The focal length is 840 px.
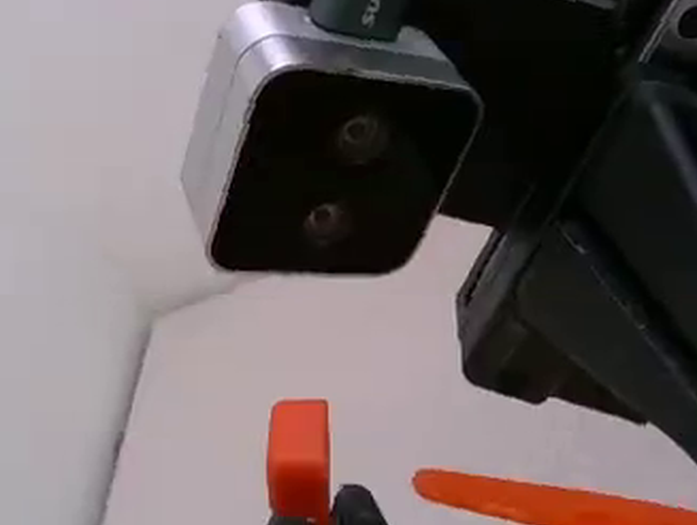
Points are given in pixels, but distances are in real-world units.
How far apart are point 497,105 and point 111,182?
0.87 meters

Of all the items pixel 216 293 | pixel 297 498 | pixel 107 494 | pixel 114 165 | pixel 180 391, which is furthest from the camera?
pixel 216 293

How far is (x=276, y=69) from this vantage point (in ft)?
0.40

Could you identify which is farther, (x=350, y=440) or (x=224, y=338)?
(x=224, y=338)

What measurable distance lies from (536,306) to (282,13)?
66mm

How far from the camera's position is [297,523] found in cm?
8.4

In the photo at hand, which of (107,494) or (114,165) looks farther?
(114,165)

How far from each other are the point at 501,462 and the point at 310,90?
54.1cm

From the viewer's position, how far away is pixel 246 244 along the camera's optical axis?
0.456ft

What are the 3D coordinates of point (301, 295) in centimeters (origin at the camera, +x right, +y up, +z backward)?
(-5.5, -3.7, -95.6)

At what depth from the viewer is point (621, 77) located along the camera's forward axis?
0.15 meters

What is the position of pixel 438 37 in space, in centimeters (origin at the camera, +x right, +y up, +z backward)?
(1.6, 4.0, -14.7)

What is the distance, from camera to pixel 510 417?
0.66 meters

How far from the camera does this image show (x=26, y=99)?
91.6 centimetres

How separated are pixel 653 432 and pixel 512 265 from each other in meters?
0.48

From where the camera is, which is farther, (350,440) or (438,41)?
(350,440)

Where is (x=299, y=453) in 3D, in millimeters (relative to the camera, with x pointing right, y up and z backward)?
(-5, -17, -76)

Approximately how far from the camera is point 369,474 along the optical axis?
2.184 ft

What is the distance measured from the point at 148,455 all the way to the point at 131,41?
43.8 cm

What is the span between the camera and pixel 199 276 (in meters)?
1.04

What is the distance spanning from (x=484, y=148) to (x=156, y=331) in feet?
2.98

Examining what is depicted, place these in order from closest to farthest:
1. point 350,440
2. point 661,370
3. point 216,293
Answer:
1. point 661,370
2. point 350,440
3. point 216,293

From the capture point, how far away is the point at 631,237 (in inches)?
5.07
